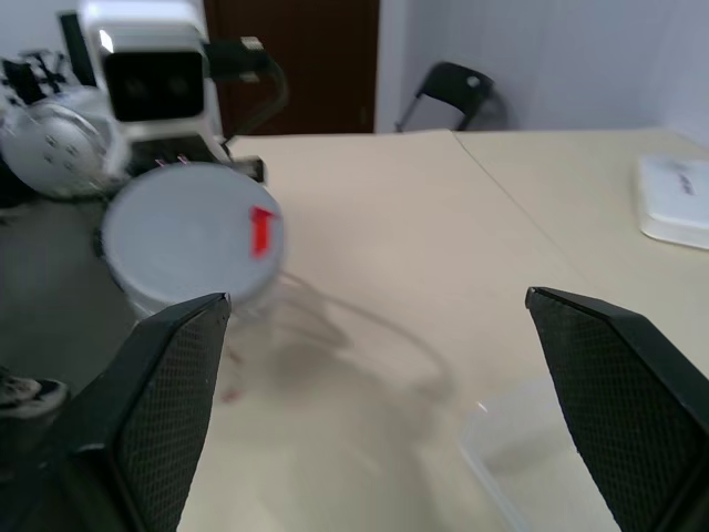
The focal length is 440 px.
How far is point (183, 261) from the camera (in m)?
0.122
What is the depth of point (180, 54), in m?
0.179
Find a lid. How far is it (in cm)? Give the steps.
Location: (193, 229)
Edges: (103, 233), (283, 233)
Size in the image = 283 − 103 = 180 px
Real size ≈ 5.0 cm
Depth = focal length × real size ÷ size in the image = 440 × 5.0 ÷ 180 = 12.2 cm
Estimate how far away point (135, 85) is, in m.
0.184
